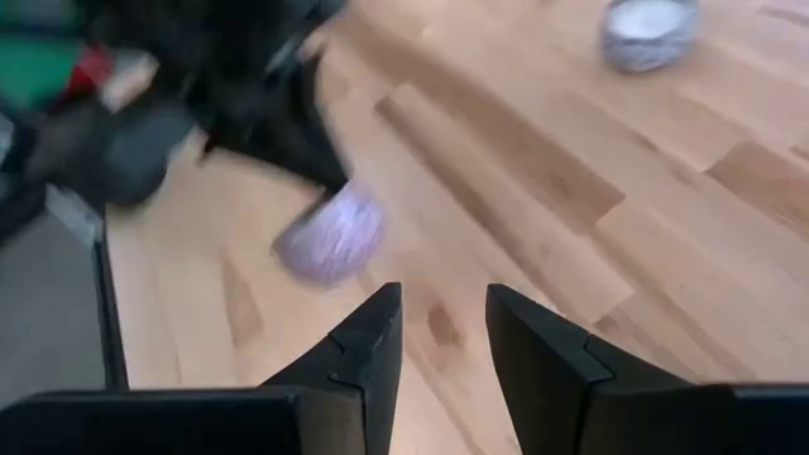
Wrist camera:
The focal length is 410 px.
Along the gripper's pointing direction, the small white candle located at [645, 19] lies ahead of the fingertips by 0.243 metres.
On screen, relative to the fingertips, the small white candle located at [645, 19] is higher.
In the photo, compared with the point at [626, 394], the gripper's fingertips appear higher.
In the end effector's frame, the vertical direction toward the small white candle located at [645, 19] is up.
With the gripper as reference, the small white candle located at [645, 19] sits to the right.
